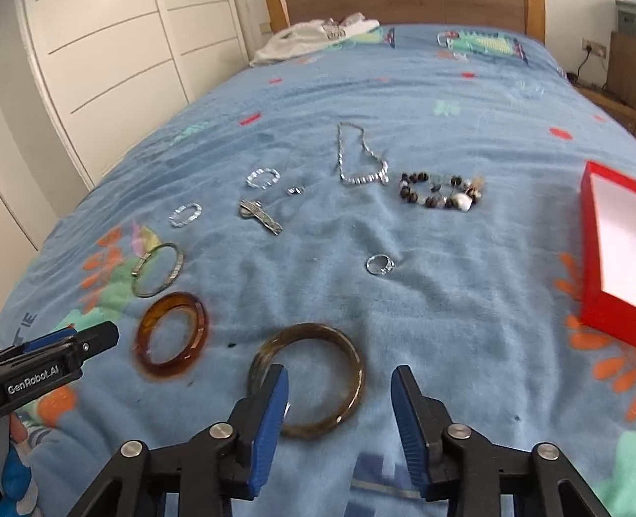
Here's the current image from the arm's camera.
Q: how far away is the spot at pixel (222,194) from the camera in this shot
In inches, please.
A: 13.9
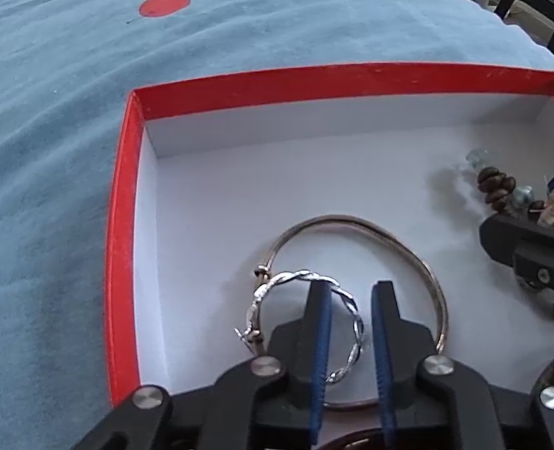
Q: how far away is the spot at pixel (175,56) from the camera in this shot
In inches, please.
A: 8.4
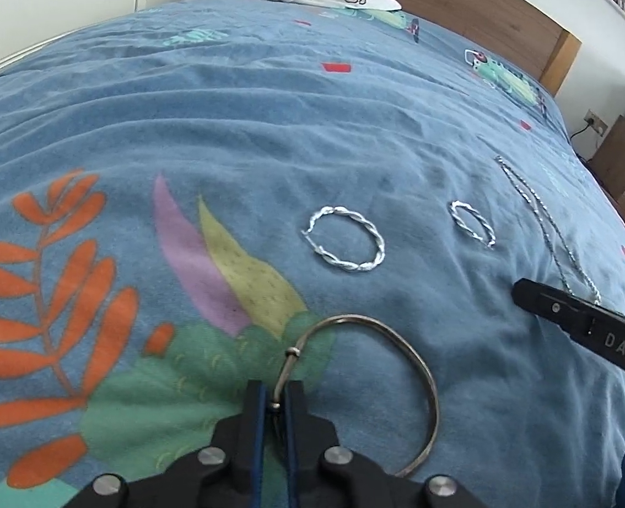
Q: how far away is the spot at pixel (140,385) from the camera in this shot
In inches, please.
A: 3.7
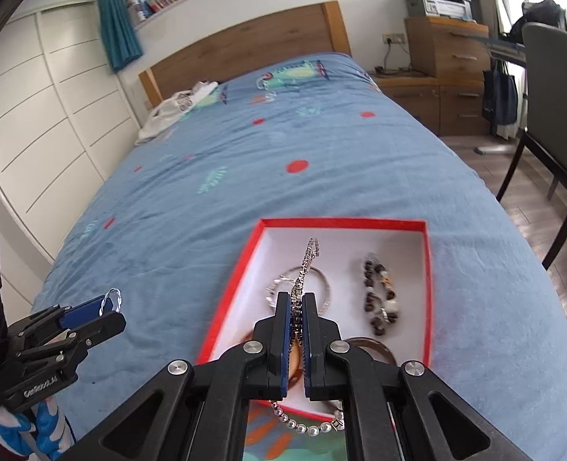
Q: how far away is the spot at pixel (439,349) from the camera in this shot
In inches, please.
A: 6.5
